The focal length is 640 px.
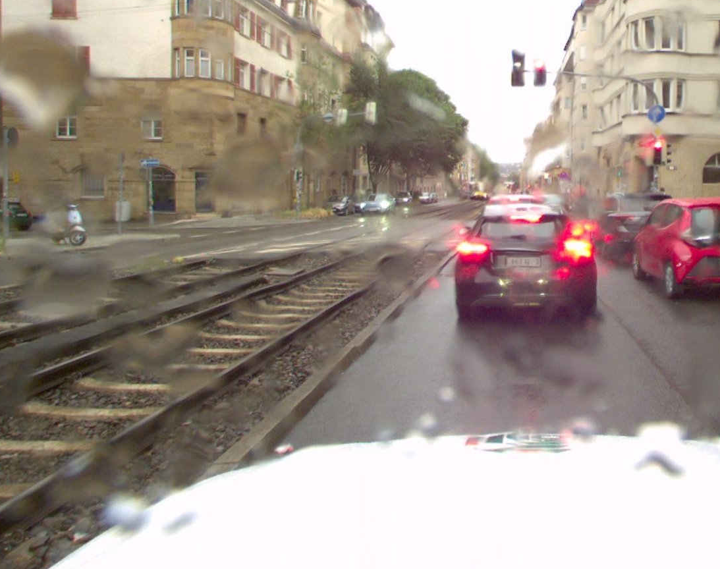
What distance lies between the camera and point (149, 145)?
123 ft

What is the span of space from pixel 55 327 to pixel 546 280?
5.76m

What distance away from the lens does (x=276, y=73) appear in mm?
44849

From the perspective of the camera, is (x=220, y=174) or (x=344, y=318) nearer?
(x=344, y=318)

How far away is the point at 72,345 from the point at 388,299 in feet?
12.3

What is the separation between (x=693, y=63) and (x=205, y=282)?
2879 cm

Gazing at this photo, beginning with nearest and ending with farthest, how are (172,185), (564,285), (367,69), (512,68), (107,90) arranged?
(564,285)
(512,68)
(107,90)
(172,185)
(367,69)

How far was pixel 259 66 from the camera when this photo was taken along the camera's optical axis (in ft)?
137

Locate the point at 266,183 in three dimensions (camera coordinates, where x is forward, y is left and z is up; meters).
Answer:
(44.79, 5.85, 6.80)

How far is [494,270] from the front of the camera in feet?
25.0

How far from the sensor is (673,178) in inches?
1215

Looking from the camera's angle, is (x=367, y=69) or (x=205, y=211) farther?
(x=367, y=69)

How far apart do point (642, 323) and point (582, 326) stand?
2.36 feet

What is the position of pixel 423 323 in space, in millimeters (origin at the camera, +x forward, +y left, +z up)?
(7702, -796, -441)

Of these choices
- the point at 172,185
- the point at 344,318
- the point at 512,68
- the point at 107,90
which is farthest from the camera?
the point at 172,185

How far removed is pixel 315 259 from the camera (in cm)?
1650

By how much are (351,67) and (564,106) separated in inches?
972

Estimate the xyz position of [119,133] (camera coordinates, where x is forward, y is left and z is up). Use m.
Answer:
(37.63, 12.47, 8.25)

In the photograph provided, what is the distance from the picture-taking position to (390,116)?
54326 millimetres

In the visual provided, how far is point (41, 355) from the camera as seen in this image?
22.9ft

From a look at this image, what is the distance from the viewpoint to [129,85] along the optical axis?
37.2 m

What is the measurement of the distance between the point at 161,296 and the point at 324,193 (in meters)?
46.7

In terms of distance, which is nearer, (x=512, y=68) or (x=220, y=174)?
(x=512, y=68)
